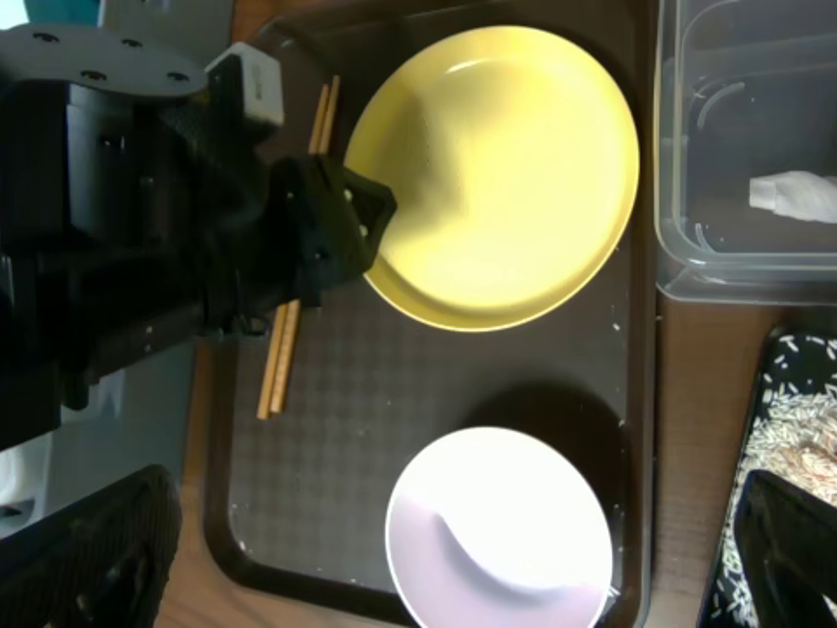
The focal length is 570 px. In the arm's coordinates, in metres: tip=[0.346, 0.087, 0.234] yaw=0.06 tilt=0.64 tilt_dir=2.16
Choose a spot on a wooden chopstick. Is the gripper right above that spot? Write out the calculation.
Wooden chopstick: pixel (286, 321)
Spot straight below the gripper: (603, 421)
Error right in the image: about -0.210 m
Error up in the image: about 0.062 m
Image right, in the arm's axes = (cos(yaw), sin(yaw)) = (cos(0.06), sin(0.06)) = (0.998, 0.060)
Image up, in the arm's axes = (-sin(yaw), cos(yaw)) = (-0.060, 0.998)
Move = error right * image right + error up * image up = -0.210 * (0.998, 0.060) + 0.062 * (-0.060, 0.998) = (-0.213, 0.049) m
New position = tip + move = (0.346, 0.087) + (-0.213, 0.049) = (0.133, 0.136) m
Length of the move = sqrt((-0.213)^2 + 0.049^2) = 0.219 m
Lined up (within 0.02 m)? 0.219 >= 0.02, so no
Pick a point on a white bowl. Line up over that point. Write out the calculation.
White bowl: pixel (499, 552)
Spot straight below the gripper: (603, 421)
Error right in the image: about -0.060 m
Error up in the image: about -0.075 m
Image right, in the arm's axes = (cos(yaw), sin(yaw)) = (cos(0.06), sin(0.06)) = (0.998, 0.060)
Image up, in the arm's axes = (-sin(yaw), cos(yaw)) = (-0.060, 0.998)
Move = error right * image right + error up * image up = -0.060 * (0.998, 0.060) + (-0.075) * (-0.060, 0.998) = (-0.055, -0.078) m
New position = tip + move = (0.346, 0.087) + (-0.055, -0.078) = (0.291, 0.009) m
Length of the move = sqrt((-0.055)^2 + (-0.078)^2) = 0.095 m
Lined up before moving (within 0.02 m)? 0.095 >= 0.02, so no
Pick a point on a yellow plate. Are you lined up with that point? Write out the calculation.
Yellow plate: pixel (496, 136)
Spot straight below the gripper: (603, 421)
Error right in the image: about -0.060 m
Error up in the image: about 0.173 m
Image right, in the arm's axes = (cos(yaw), sin(yaw)) = (cos(0.06), sin(0.06)) = (0.998, 0.060)
Image up, in the arm's axes = (-sin(yaw), cos(yaw)) = (-0.060, 0.998)
Move = error right * image right + error up * image up = -0.060 * (0.998, 0.060) + 0.173 * (-0.060, 0.998) = (-0.070, 0.169) m
New position = tip + move = (0.346, 0.087) + (-0.070, 0.169) = (0.276, 0.256) m
Length of the move = sqrt((-0.070)^2 + 0.169^2) = 0.183 m
Lined up (within 0.02 m)? 0.183 >= 0.02, so no
